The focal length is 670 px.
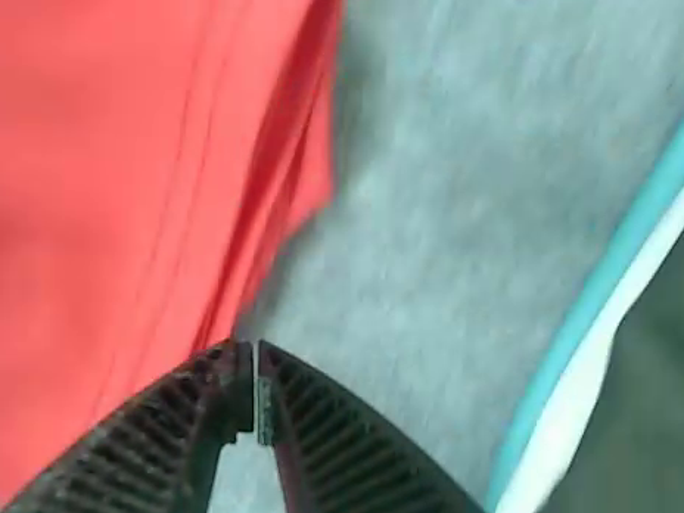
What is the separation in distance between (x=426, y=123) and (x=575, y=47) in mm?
38

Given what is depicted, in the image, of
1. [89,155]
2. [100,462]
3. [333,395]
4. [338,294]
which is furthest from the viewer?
[338,294]

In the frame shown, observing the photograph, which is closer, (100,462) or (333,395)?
(100,462)

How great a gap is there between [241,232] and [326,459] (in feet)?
0.245

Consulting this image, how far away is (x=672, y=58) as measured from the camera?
16.7 centimetres

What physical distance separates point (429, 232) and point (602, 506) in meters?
0.075

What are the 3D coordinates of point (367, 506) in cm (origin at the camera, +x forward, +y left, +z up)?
(9.0, -0.3, -3.3)

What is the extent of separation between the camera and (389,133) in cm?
16.8

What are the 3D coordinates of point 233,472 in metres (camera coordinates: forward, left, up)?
(0.196, 0.032, -0.064)

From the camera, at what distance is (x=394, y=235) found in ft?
0.579

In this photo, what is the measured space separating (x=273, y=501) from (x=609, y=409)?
104 millimetres

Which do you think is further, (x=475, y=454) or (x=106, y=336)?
(x=475, y=454)

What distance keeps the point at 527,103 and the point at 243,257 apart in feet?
0.257

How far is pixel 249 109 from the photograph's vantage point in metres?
0.150

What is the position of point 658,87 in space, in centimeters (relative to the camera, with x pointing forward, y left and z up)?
(16.9, -7.6, 4.1)

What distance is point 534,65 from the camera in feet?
0.543

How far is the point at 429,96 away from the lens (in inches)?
6.55

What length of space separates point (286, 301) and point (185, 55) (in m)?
0.068

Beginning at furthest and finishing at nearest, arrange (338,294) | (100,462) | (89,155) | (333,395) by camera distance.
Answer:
(338,294) > (89,155) > (333,395) > (100,462)

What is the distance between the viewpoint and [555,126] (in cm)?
17.0

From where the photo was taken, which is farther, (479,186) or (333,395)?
(479,186)

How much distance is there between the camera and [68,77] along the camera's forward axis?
0.504ft

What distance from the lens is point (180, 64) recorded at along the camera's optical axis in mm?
154
